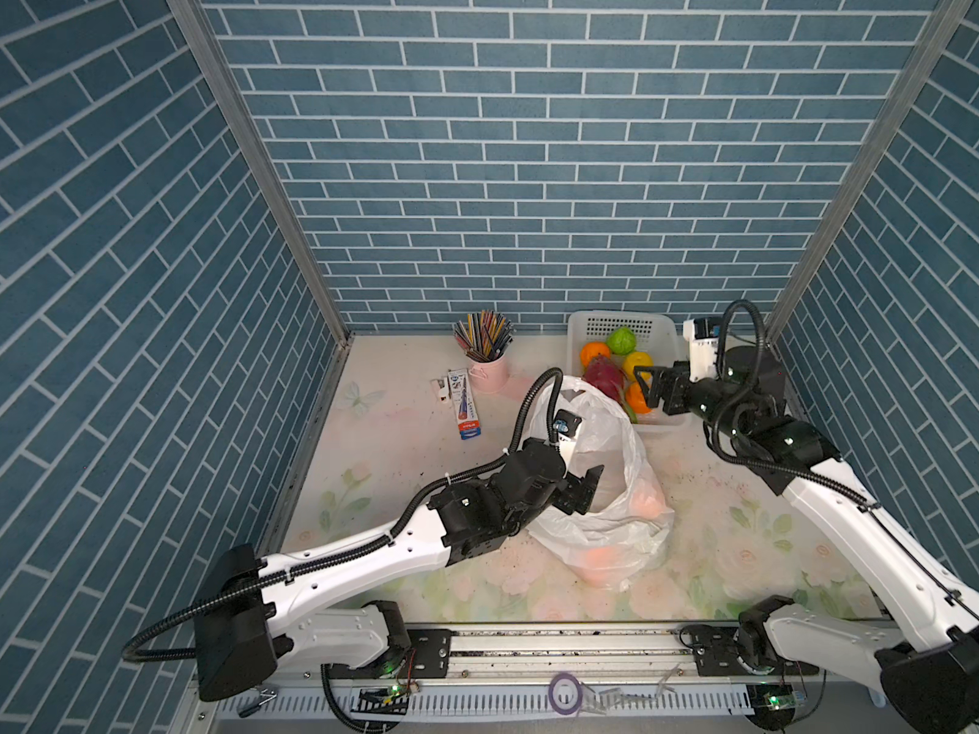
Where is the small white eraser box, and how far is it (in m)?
(441, 391), 1.084 m
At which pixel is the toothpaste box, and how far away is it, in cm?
(463, 399), 107.9 cm
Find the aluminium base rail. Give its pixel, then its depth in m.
(618, 682), 0.726 m
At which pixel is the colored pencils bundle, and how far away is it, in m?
(483, 336), 1.055 m
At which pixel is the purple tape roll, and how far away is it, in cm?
(560, 676), 73.6 cm
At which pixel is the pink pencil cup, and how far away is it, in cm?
(490, 377), 105.0 cm
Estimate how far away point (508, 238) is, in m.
1.044
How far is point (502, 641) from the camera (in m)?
0.771
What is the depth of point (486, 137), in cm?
87.0
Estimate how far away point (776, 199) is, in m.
0.978
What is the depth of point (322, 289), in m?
1.126
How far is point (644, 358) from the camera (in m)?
1.080
